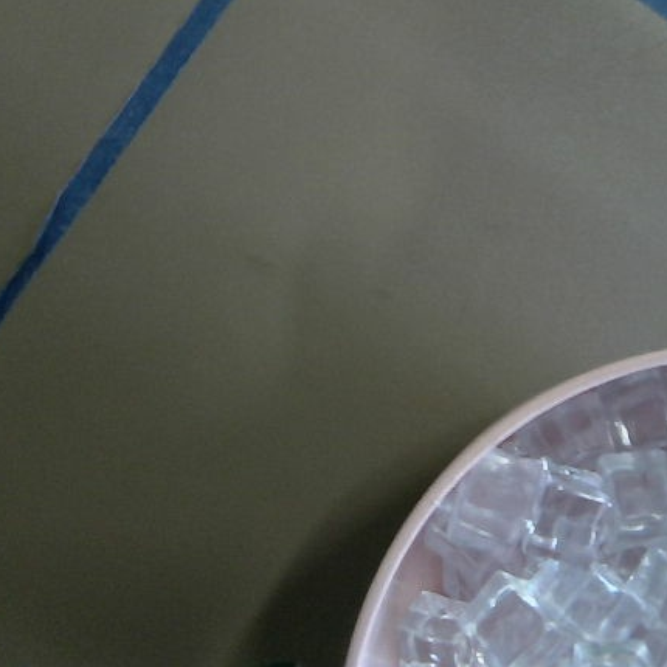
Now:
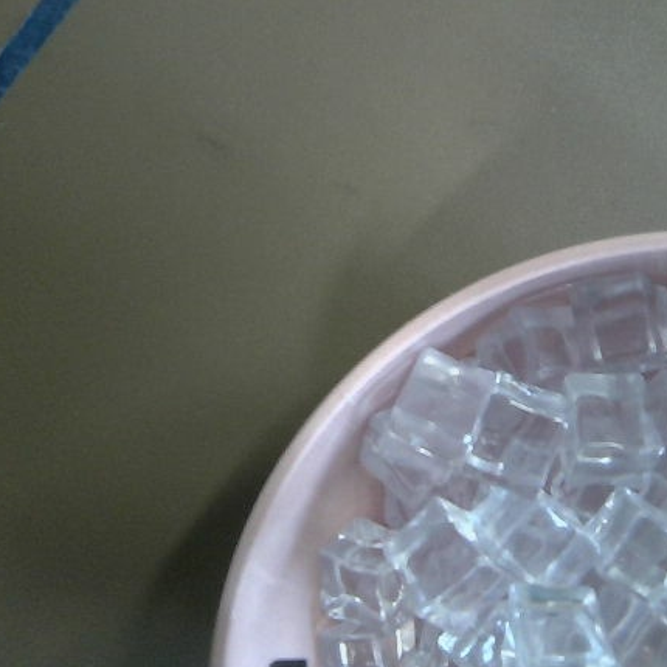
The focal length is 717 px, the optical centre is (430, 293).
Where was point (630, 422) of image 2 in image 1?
[655, 489]
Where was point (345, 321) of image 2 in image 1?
[387, 412]
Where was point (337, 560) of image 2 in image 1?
[411, 632]
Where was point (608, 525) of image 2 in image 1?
[647, 581]
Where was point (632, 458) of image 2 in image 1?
[663, 524]
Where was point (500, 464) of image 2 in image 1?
[554, 540]
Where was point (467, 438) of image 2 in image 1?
[528, 522]
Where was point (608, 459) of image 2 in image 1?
[643, 527]
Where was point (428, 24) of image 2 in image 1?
[442, 146]
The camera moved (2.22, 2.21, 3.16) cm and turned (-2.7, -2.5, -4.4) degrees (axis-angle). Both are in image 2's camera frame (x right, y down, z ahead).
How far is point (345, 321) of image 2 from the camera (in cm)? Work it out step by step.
In image 1: (387, 412)
Lens distortion: small
Corrected for the turn = (387, 412) rotated by (2.7, 2.5, 4.4) degrees = (411, 375)
Disparity in x = 411 - 345 = 66 px
Pixels from centre = 411 - 430 = -19 px
Depth = (focal length * move right - pixels from centre * move ahead) / disparity = (717 * 2.22 - (-19) * 3.16) / 66 = (1591.74 - (-60.04)) / 66 = 1651.78 / 66 = 25.0 cm
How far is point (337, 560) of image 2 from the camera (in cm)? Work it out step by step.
In image 1: (411, 632)
Lens distortion: small
Corrected for the turn = (411, 632) rotated by (2.7, 2.5, 4.4) degrees = (418, 590)
Disparity in x = 418 - 337 = 81 px
Pixels from centre = 418 - 430 = -12 px
Depth = (focal length * move right - pixels from centre * move ahead) / disparity = (717 * 2.22 - (-12) * 3.16) / 81 = (1591.74 - (-37.92)) / 81 = 1629.66 / 81 = 20.1 cm
